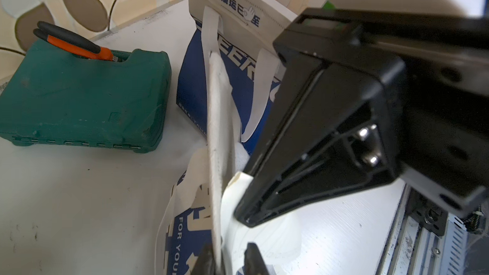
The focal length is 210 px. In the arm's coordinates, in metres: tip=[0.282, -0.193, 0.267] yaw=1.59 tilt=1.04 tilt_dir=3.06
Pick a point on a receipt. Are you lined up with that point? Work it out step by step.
Receipt: pixel (262, 237)
Where the gripper would land if it went straight down: (228, 255)
Error right in the image ≈ 0.031 m
Error up in the image ≈ 0.014 m
Image right, in the arm's axes = (cos(yaw), sin(yaw)) = (cos(1.59), sin(1.59)) = (-0.019, 1.000)
Image up, in the arm's axes = (-sin(yaw), cos(yaw)) = (-1.000, -0.019)
Move = error right × image right + error up × image up = 0.031 × (-0.019, 1.000) + 0.014 × (-1.000, -0.019) = (-0.015, 0.031) m
Goal = tip + move = (0.282, -0.193) + (-0.015, 0.031) = (0.267, -0.162) m
Distance to move = √((-0.015)² + 0.031²) = 0.034 m
Lined up (within 0.02 m)? 0.034 ≥ 0.02, so no
